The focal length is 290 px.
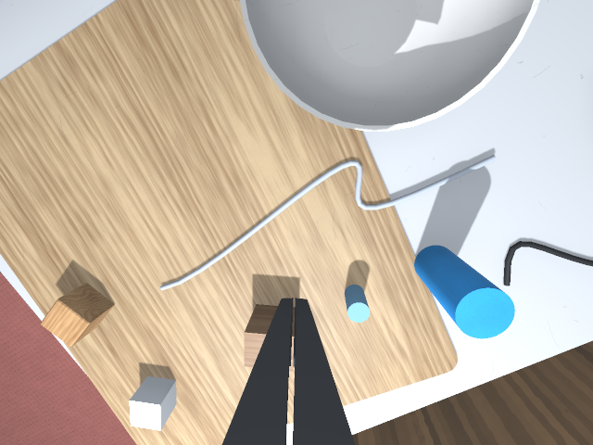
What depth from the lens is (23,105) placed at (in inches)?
9.31

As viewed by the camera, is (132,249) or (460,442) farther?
(460,442)

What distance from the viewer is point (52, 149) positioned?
0.243 m

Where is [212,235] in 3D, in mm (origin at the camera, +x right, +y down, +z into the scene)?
(-72, 11, 250)

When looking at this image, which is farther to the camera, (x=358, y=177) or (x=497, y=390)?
(x=497, y=390)

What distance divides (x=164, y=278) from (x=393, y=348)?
214mm

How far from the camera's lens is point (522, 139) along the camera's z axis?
215mm

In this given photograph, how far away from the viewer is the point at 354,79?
0.679ft

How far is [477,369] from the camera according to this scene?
10.31 inches

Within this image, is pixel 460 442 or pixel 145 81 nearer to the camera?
pixel 145 81

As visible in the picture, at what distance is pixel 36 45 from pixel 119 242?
0.165 meters

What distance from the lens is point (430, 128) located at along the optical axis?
218 millimetres

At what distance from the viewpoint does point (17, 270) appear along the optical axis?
10.79 inches

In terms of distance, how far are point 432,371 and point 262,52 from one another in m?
0.287

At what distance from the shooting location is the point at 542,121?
211 millimetres

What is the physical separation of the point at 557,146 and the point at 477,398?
554 mm

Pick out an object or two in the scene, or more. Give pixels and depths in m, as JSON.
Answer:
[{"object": "cube", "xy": [153, 403], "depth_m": 0.261}, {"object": "block", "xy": [77, 314], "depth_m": 0.242}, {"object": "cylinder", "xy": [464, 293], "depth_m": 0.166}, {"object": "cap", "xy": [357, 303], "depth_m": 0.220}]

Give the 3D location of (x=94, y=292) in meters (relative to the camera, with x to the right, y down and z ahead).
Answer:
(-0.185, 0.064, 0.267)
